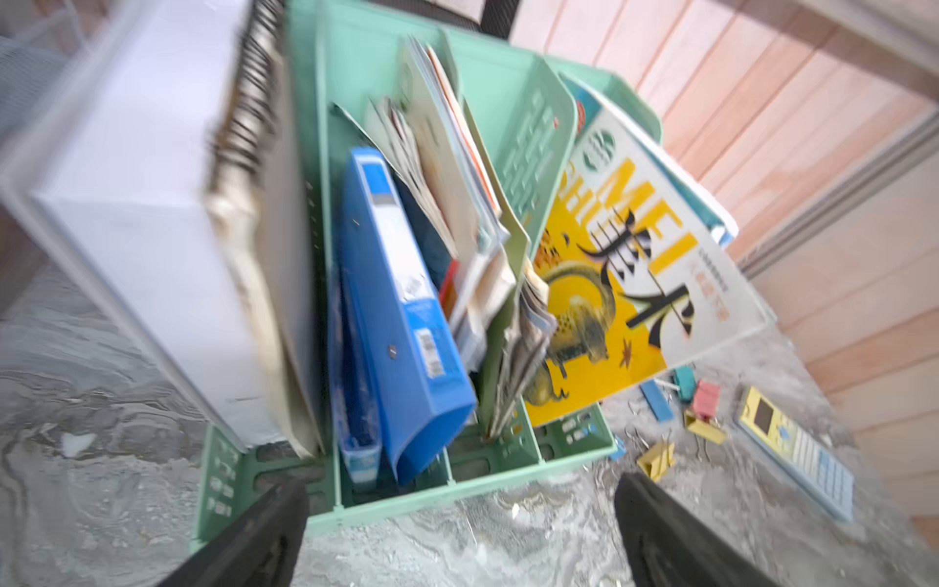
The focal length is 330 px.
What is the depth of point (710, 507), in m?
0.39
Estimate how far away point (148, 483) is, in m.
0.26
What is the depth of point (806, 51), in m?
0.42
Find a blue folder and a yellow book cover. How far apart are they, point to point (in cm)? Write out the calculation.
Blue folder: pixel (422, 382), depth: about 13.3 cm
Yellow book cover: pixel (650, 298), depth: about 24.7 cm
Offset across the image: about 16.2 cm
Depth offset = 24.7 - 13.3 = 11.4 cm
Distance = sqrt(offset across the image^2 + depth offset^2) = sqrt(16.2^2 + 11.4^2) = 19.8 cm
